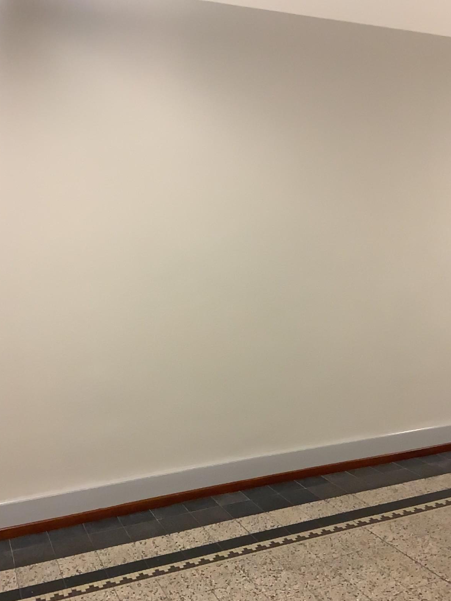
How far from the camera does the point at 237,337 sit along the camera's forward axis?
3884 millimetres

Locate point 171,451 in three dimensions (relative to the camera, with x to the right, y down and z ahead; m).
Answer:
(-0.33, 0.94, 3.75)

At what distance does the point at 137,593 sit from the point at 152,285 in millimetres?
1690

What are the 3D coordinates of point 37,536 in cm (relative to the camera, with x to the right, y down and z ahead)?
(-102, 129, 327)

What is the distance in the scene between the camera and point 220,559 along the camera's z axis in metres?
2.99

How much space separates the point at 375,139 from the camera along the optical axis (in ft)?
13.8

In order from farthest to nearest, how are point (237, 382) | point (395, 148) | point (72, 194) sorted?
1. point (395, 148)
2. point (237, 382)
3. point (72, 194)

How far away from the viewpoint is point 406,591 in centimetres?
270

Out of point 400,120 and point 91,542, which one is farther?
point 400,120

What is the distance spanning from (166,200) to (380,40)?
6.24ft

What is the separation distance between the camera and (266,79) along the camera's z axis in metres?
3.85

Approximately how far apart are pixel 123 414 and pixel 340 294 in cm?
167

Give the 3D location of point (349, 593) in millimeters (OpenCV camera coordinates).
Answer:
(551, 1307, 2684)

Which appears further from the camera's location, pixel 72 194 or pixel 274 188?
pixel 274 188

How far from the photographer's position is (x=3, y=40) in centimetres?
320

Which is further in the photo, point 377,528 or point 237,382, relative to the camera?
point 237,382

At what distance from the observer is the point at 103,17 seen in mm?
3408

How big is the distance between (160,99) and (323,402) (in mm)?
2227

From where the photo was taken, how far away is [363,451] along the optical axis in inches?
169

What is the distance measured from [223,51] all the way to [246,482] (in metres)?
2.70

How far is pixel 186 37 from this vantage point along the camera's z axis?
11.9 feet

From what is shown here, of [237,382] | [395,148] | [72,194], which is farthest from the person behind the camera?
[395,148]

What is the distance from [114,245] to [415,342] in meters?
2.31
